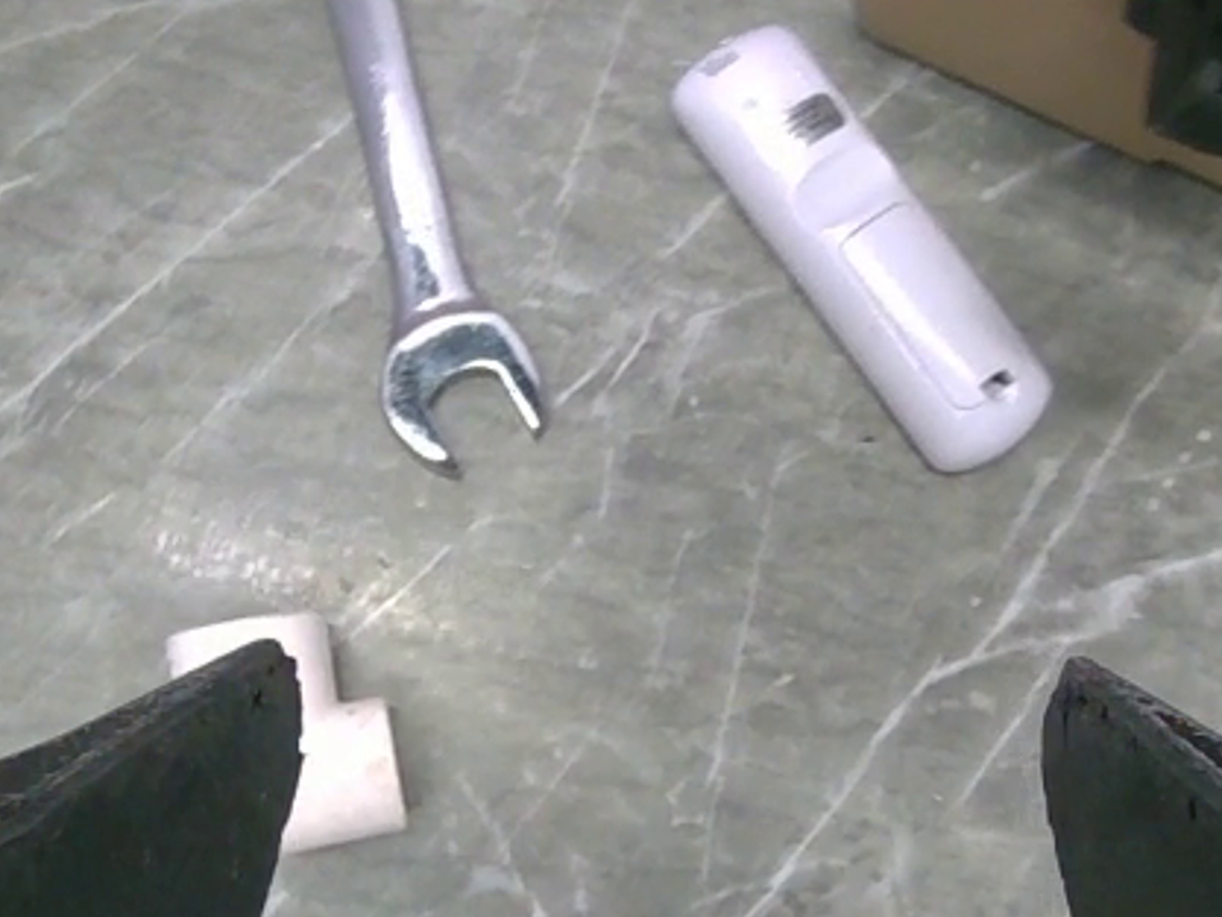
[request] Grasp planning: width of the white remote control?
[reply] 41mm
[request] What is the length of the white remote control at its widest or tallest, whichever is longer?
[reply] 142mm
